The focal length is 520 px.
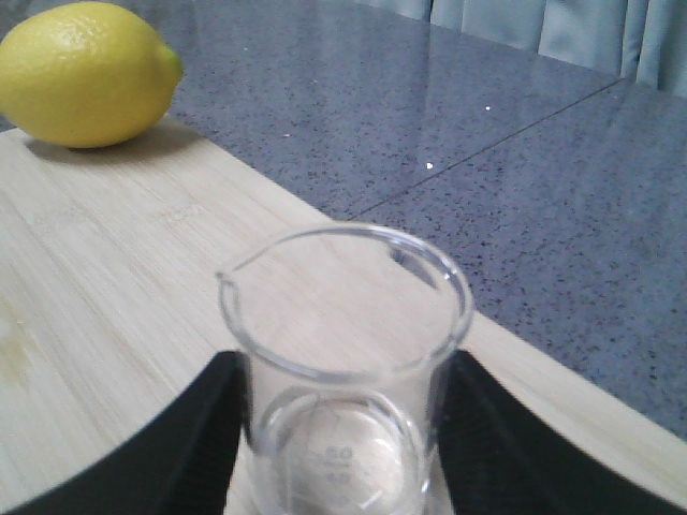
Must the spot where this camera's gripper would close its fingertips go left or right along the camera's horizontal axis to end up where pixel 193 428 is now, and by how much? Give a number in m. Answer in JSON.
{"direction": "left", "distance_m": 0.025}

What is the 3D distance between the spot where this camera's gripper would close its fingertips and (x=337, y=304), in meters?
0.02

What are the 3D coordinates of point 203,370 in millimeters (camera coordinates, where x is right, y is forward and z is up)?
(-28, 103, -24)

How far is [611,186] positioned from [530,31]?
0.794ft

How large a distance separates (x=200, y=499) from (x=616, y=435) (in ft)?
0.37

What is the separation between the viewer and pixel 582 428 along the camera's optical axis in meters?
0.14

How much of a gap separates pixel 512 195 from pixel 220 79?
0.24 m

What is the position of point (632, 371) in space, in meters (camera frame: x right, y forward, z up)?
(0.098, 0.182, -0.043)

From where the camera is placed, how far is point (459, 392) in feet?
0.33

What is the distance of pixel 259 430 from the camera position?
0.10 meters

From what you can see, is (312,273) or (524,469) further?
(312,273)

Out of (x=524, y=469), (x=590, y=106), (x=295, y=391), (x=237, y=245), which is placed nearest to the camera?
(x=524, y=469)

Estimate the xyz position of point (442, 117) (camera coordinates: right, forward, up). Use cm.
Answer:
(6.4, 35.5, 8.6)

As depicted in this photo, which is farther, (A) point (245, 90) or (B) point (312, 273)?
(A) point (245, 90)

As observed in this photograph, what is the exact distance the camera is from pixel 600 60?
0.43 metres

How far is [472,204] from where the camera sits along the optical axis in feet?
0.88

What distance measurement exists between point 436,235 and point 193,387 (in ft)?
0.55

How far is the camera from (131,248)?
0.656 feet

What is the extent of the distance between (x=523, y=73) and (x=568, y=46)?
5.7cm

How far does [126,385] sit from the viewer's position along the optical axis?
15.3 cm

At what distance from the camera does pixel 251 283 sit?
0.11 m

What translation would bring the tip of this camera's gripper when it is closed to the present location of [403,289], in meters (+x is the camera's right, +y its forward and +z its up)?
(0.012, 0.004, 0.022)

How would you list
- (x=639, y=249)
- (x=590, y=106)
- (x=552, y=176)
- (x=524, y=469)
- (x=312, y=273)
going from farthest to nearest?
(x=590, y=106) → (x=552, y=176) → (x=639, y=249) → (x=312, y=273) → (x=524, y=469)

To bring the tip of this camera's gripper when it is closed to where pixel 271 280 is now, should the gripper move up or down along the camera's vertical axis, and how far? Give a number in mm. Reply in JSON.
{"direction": "up", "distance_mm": 24}

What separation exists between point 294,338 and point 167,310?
0.07 meters

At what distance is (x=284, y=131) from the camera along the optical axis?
332 mm

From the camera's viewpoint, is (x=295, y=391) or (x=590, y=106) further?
(x=590, y=106)
